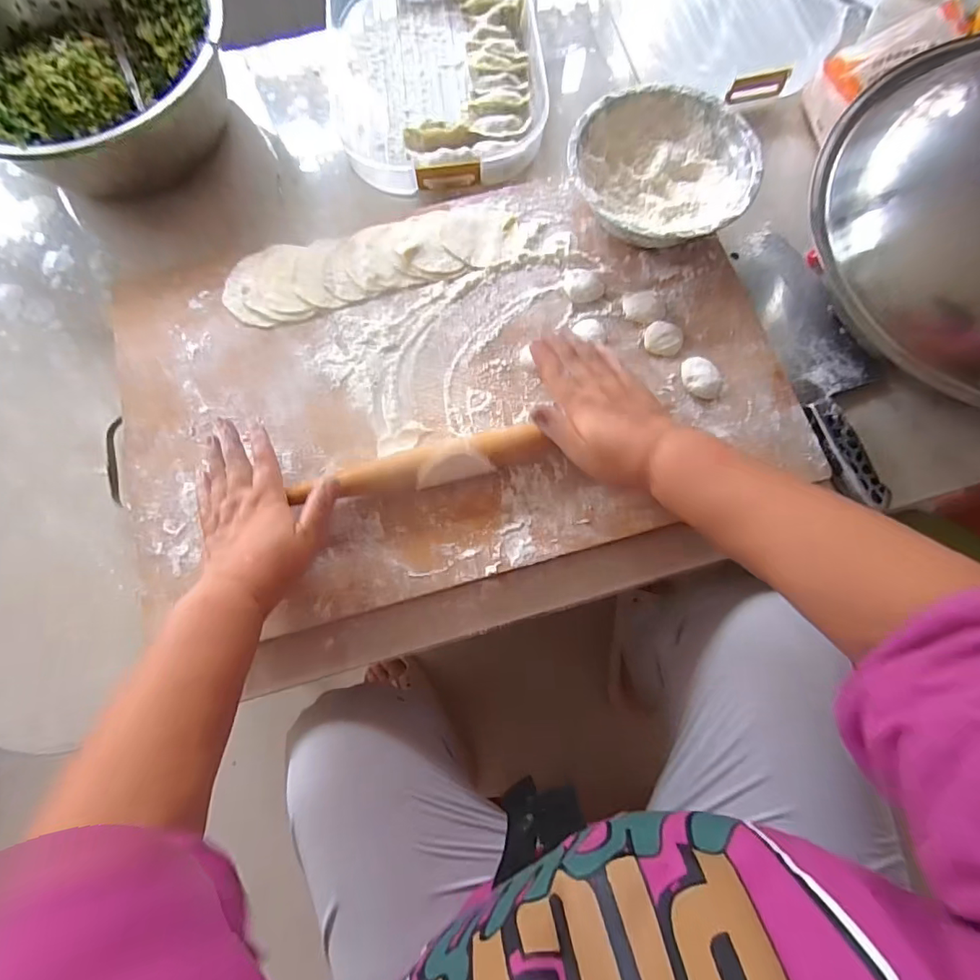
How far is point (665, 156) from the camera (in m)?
0.425
